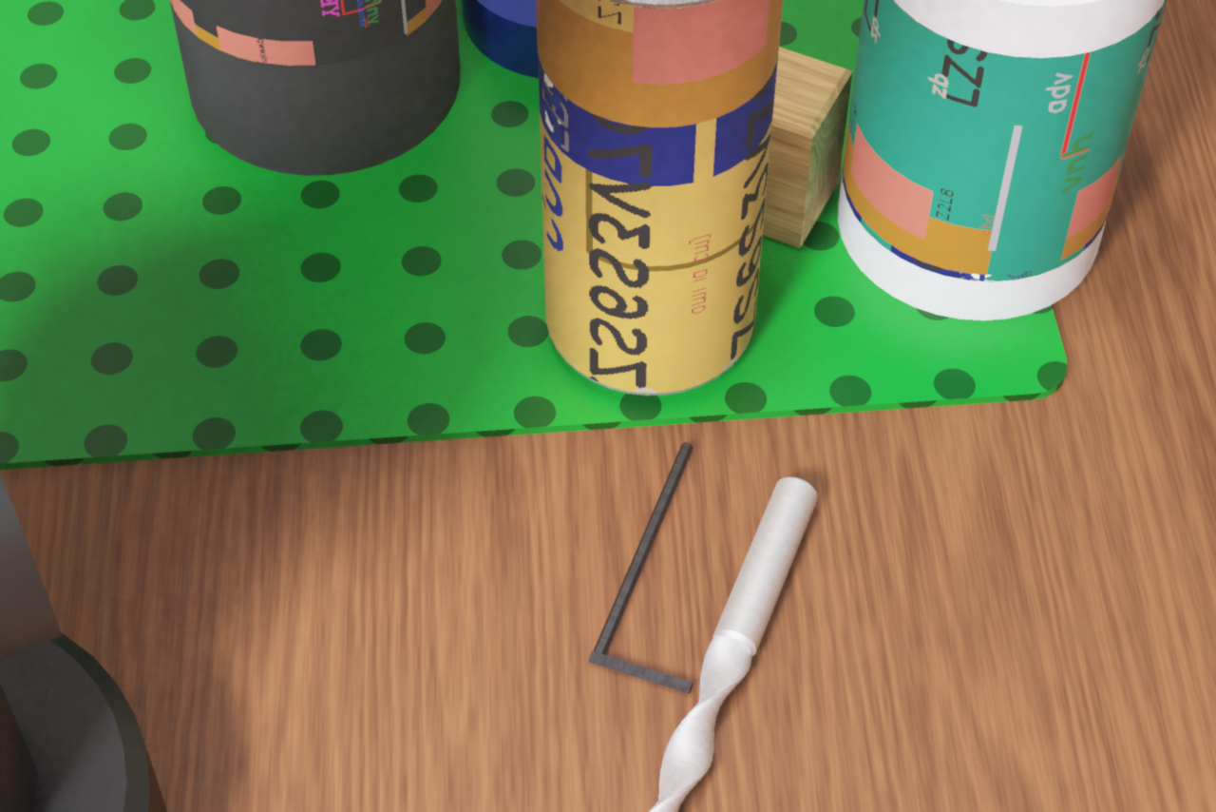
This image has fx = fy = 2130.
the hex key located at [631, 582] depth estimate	49.5 centimetres
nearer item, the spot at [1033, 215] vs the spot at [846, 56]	The spot at [1033, 215]
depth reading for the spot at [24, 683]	44.1 centimetres
